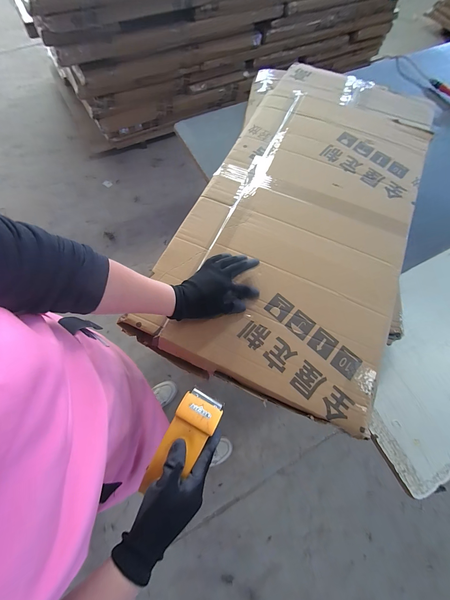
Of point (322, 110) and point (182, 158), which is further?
point (182, 158)

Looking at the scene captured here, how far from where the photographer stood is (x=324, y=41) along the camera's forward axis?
1950 mm

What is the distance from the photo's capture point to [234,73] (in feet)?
5.599

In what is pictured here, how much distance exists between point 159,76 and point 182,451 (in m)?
1.950

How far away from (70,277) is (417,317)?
739mm

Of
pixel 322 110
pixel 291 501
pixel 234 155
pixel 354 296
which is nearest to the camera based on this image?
pixel 354 296

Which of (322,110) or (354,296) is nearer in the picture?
(354,296)

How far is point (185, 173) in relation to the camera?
160.4 cm

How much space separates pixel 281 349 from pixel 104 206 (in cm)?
156.8

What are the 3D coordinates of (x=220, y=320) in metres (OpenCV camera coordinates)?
(-0.008, 0.038, 0.437)

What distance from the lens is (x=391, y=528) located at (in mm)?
1015

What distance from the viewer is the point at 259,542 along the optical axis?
3.064ft

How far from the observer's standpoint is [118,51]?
128.5 centimetres

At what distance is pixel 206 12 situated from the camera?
139.1cm

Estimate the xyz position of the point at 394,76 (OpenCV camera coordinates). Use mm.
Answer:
(782, -1033, 1115)

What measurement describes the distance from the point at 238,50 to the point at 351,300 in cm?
205.9

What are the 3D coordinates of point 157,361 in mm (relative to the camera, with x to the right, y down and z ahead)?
(-327, 299, 1175)

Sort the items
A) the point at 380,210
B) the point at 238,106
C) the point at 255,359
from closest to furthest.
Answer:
the point at 255,359
the point at 380,210
the point at 238,106

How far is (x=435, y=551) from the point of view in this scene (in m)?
0.943

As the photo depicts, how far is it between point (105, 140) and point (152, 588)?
2296mm

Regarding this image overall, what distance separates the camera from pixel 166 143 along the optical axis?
1710 millimetres

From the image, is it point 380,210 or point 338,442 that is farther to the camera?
point 338,442

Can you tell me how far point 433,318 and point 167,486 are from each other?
700 mm
